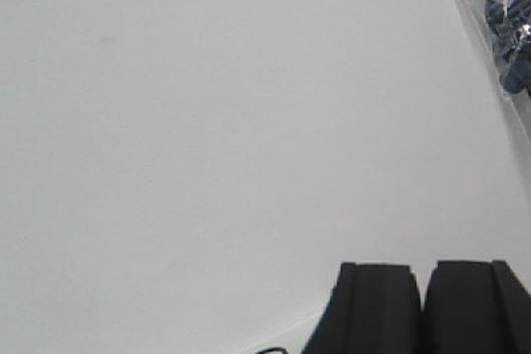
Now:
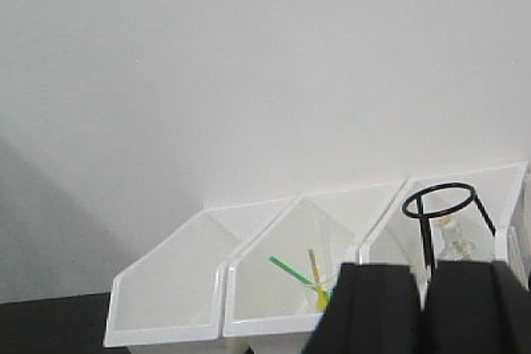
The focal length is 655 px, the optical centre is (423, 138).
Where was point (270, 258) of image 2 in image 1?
out of view
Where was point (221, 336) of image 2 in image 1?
out of view
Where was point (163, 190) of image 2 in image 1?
out of view
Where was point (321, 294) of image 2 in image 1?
out of view
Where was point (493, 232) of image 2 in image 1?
out of view
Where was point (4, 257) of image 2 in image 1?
out of view
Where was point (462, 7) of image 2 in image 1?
[237, 180]
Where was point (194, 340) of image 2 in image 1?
out of view
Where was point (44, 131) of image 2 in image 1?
out of view
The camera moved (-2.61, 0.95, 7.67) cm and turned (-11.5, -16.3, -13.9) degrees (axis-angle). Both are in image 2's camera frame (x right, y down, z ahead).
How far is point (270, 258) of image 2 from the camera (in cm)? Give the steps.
In image 1: out of view, so can't triangulate
Depth ≈ 77.6 cm
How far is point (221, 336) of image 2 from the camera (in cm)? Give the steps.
In image 1: out of view, so can't triangulate
Depth ≈ 70.6 cm
